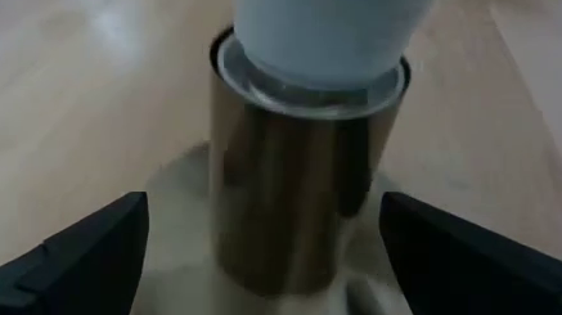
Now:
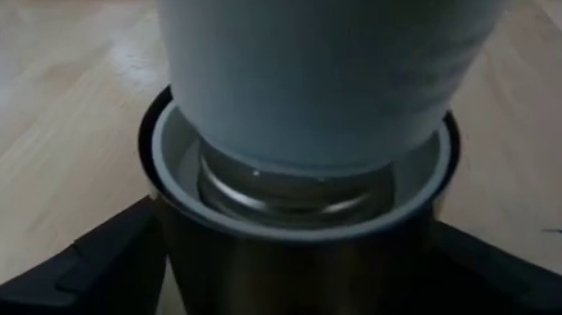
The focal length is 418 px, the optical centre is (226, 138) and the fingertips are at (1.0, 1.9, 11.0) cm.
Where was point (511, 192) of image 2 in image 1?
[434, 154]
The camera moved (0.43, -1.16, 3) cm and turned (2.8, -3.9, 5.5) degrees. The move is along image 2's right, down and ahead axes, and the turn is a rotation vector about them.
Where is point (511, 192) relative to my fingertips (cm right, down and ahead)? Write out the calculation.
In image 1: (434, 154)
Lens distortion: small
Without the rotation = (434, 154) rotated by (-2.8, 3.9, -5.5) degrees = (473, 153)
Parallax in y = 153 - 192 = -39 px
Pixels from centre = 153 - 138 = 15 px
Depth = (focal length * move down - pixels from centre * move ahead) / parallax = (418 * (-1.16) - 15 * 3) / (-39) = (-484.88 - 45) / (-39) = -529.88 / (-39) = 13.6 cm
Right of the camera = (x - centre x) * depth / focal length = (511 - 226) * 13.6 / 418 = 9.3 cm
Down from the camera = (y - centre y) * depth / focal length = (192 - 138) * 13.6 / 418 = 1.8 cm
From the fingertips = (right, down, depth) - fingertips = (9.3, 1.8, 13.6) - (1.0, 1.9, 11.0) = (8.3, -0.1, 2.6) cm
Between the fingers? no
